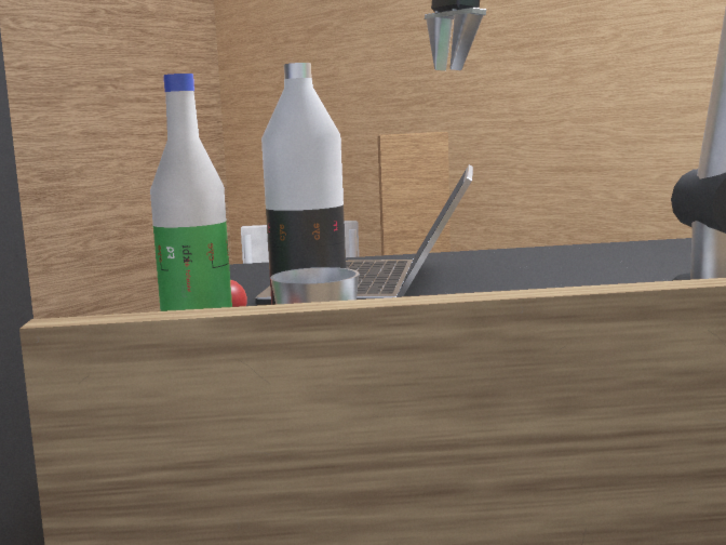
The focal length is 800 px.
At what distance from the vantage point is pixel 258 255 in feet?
9.37

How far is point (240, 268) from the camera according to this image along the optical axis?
142.7 centimetres

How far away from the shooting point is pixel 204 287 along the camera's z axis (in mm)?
806

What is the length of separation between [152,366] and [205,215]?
0.42m

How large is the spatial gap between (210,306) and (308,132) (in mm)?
211

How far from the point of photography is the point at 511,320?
40.5cm

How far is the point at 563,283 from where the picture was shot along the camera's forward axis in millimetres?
1189

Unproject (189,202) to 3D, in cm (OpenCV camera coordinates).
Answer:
(-17.3, -7.0, 78.7)

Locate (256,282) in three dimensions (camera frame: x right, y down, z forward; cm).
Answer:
(-17.3, 1.7, 128.9)

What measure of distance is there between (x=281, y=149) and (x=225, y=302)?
17.3cm

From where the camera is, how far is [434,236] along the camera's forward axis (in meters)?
1.07

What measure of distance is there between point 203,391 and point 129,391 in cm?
3.7

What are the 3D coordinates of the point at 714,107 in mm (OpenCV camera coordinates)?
(417, -196, 974)

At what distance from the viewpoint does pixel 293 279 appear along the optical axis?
82.8 cm

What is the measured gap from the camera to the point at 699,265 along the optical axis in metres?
1.00

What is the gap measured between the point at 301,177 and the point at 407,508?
1.629 feet

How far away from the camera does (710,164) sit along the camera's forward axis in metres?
0.98

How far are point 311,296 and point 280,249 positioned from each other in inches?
5.28
